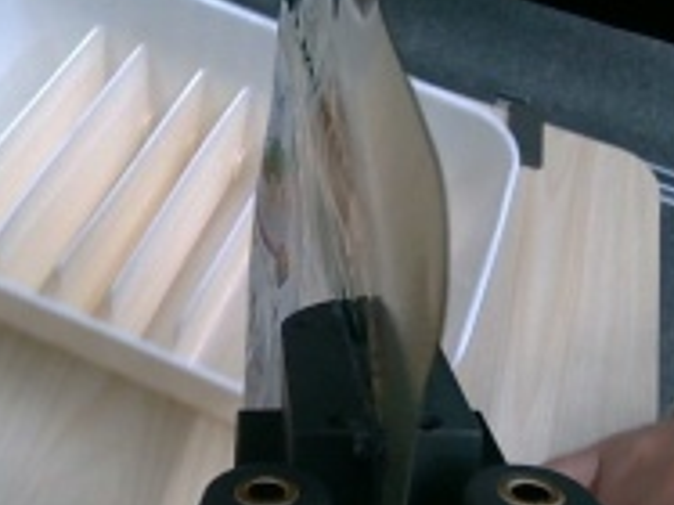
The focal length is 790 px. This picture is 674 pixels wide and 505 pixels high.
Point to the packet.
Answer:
(347,156)

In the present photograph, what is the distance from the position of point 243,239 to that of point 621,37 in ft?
5.027

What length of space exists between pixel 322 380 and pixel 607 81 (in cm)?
164.6

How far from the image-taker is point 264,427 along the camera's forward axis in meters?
0.092

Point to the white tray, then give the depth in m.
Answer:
(59, 156), 0.311 m

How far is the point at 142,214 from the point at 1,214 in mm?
58

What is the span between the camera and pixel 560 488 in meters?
0.075

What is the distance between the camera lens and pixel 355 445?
0.081m

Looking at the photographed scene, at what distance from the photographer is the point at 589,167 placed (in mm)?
469

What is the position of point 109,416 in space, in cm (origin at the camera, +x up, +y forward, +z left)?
(-6.8, 31.5, 9.5)

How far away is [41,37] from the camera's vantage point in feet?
1.193

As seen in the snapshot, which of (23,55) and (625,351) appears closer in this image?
(23,55)

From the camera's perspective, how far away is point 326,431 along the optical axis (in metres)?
0.081

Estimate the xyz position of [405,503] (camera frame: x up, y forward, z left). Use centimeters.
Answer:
(-2.6, 7.9, -0.7)

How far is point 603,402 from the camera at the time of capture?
38.0 centimetres

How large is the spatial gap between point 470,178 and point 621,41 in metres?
1.503

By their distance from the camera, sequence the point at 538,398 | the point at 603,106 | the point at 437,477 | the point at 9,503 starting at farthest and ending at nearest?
the point at 603,106, the point at 538,398, the point at 9,503, the point at 437,477

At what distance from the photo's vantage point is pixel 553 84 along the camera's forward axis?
5.147ft

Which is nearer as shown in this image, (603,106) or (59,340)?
(59,340)
